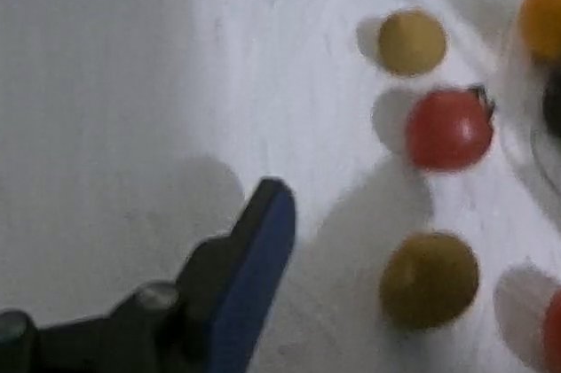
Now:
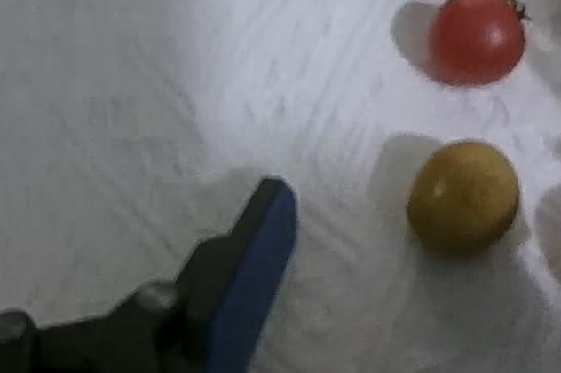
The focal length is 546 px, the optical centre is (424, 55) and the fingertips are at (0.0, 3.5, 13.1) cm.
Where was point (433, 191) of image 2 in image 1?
[404, 270]
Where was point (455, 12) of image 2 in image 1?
[430, 107]
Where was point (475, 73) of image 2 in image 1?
[446, 162]
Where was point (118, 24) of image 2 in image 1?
[118, 94]
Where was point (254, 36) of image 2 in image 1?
[246, 116]
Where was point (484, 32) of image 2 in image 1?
[455, 126]
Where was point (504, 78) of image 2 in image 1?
[473, 167]
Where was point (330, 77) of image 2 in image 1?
[314, 159]
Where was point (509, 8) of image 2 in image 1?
[480, 105]
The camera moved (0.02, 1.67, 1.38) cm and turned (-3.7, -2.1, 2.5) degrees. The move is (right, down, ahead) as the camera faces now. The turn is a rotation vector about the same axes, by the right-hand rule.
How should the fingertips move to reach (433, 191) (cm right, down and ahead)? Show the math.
Same point in image 1: (404, 270)
Lens distortion: too large to triangulate
Depth by eye ~ 11.7 cm
Right of the camera = (x - centre x) * depth / focal length = (433 - 424) * 11.7 / 546 = 0.2 cm
Down from the camera = (y - centre y) * depth / focal length = (191 - 55) * 11.7 / 546 = 2.9 cm
Offset = (right, down, depth) - fingertips = (0.2, 2.9, 11.7) - (0.0, 3.5, 13.1) = (0.2, -0.6, -1.4) cm
If I closed now, would that point be between the fingertips? yes
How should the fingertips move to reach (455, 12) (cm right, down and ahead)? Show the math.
Same point in image 1: (430, 107)
Lens distortion: small
Corrected for the turn = (430, 107) rotated by (3.7, 2.1, -2.5) degrees = (451, 71)
Disparity in y = 71 - 12 = 59 px
Pixels from centre = 71 - 55 = 16 px
Depth = (focal length * move down - pixels from centre * move ahead) / disparity = (546 * 1.67 - 16 * 1.38) / 59 = (911.82 - 22.08) / 59 = 889.74 / 59 = 15.1 cm
Right of the camera = (x - centre x) * depth / focal length = (455 - 424) * 15.1 / 546 = 0.9 cm
Down from the camera = (y - centre y) * depth / focal length = (12 - 55) * 15.1 / 546 = -1.2 cm
Offset = (right, down, depth) - fingertips = (0.9, -1.2, 15.1) - (0.0, 3.5, 13.1) = (0.9, -4.7, 2.0) cm
If I closed now, would that point be between the fingertips? no
